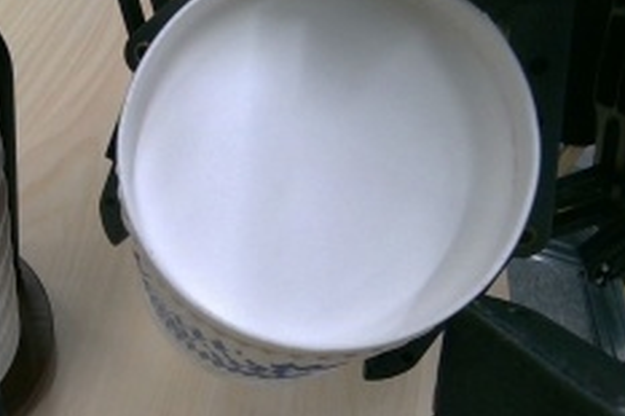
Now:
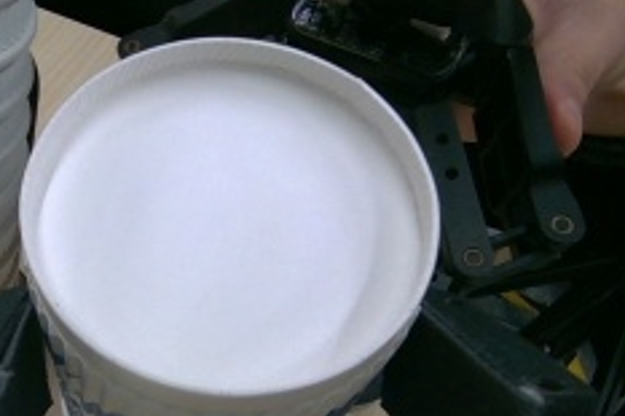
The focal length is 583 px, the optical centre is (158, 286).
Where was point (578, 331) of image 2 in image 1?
out of view
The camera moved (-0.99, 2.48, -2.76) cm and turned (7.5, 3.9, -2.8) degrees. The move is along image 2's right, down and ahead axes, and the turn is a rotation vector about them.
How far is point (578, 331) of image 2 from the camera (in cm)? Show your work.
Match in image 1: out of view, so can't triangulate
Depth by eye ≈ 131.8 cm
